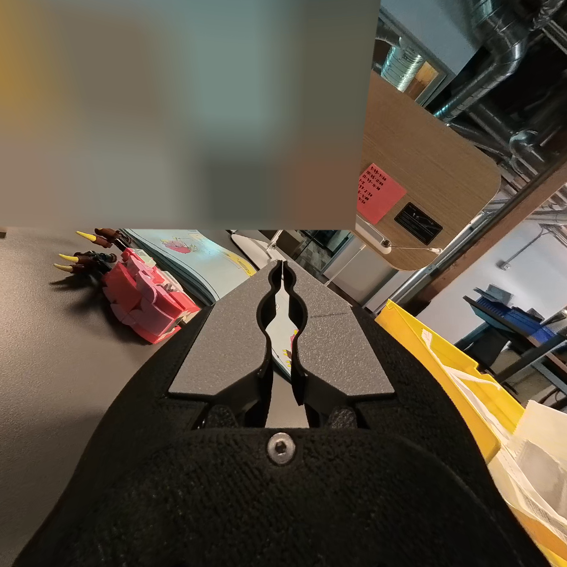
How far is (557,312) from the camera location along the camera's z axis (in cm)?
432.1

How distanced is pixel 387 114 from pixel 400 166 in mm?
96

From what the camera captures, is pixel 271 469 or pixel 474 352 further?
pixel 474 352

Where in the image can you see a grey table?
(46,368)

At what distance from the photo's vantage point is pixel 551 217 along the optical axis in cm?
290.6

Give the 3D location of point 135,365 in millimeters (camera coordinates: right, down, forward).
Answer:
(-93, 51, 148)

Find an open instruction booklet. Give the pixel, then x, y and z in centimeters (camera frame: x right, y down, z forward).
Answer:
(190, 260), at (-10.0, -2.4, 25.6)

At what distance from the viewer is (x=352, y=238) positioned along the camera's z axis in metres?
3.912

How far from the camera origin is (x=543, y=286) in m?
4.216

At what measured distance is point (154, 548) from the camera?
0.125ft

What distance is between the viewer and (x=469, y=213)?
39.0 cm

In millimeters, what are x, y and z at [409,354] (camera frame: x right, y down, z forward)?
(40, 23, 76)

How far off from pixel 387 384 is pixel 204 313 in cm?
6.8

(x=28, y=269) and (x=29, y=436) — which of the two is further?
(x=28, y=269)

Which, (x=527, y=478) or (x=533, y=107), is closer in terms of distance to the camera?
(x=527, y=478)

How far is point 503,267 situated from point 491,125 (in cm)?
264.2

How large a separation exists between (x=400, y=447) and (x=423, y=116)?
0.521 m

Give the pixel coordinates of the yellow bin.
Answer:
(445, 368)

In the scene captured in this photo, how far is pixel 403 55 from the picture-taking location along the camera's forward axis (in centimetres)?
293.8

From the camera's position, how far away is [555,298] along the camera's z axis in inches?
167.04
